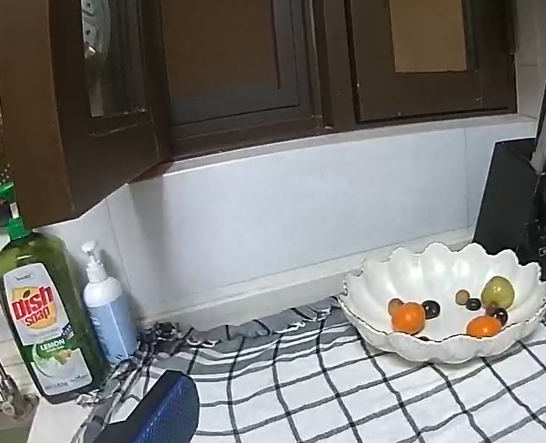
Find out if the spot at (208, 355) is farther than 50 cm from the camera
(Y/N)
Y.

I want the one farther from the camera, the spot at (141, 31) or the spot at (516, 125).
spot at (516, 125)

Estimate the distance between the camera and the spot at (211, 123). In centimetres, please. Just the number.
77.4

